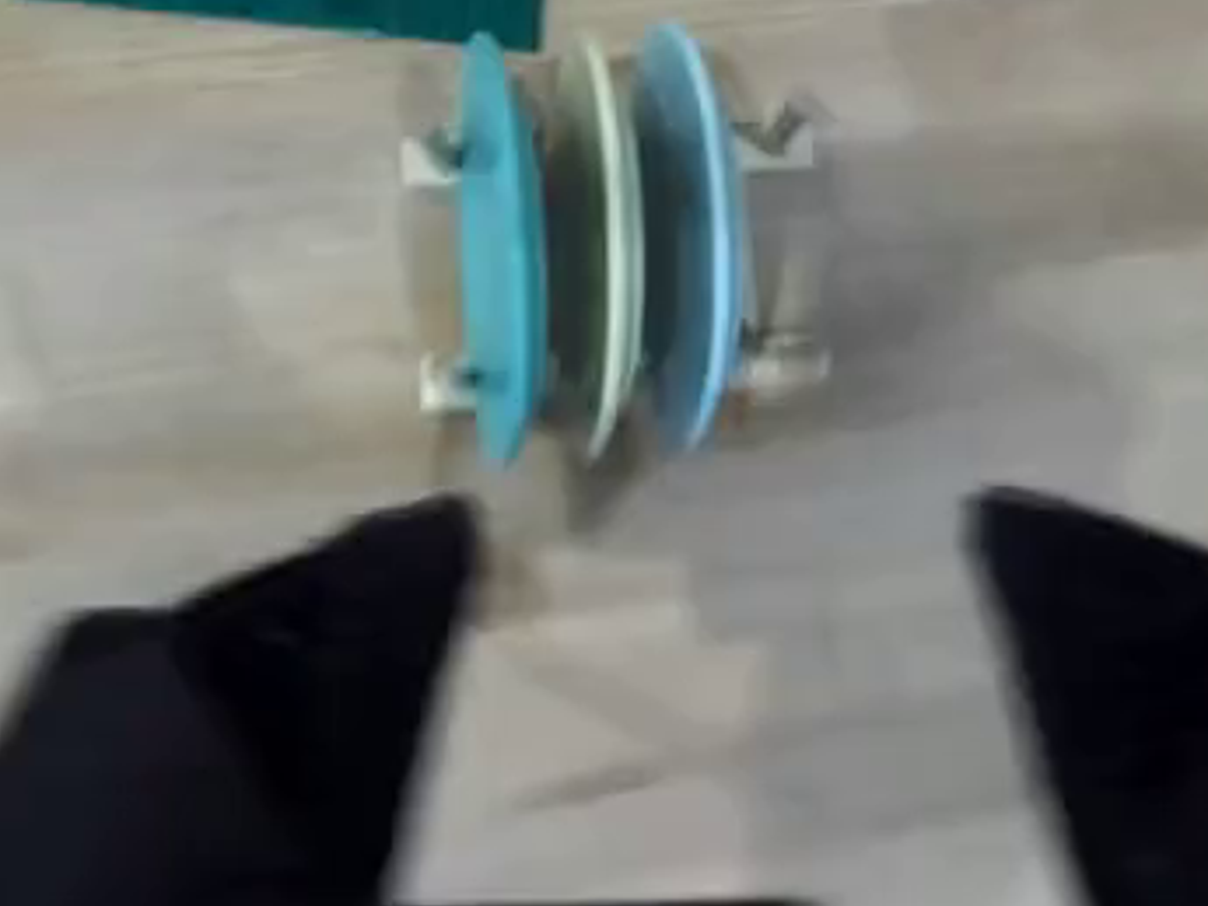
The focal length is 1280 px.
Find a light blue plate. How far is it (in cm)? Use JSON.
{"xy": [502, 194], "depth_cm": 30.0}
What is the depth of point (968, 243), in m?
0.422
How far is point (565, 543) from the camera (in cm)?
41.1
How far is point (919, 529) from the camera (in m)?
0.423
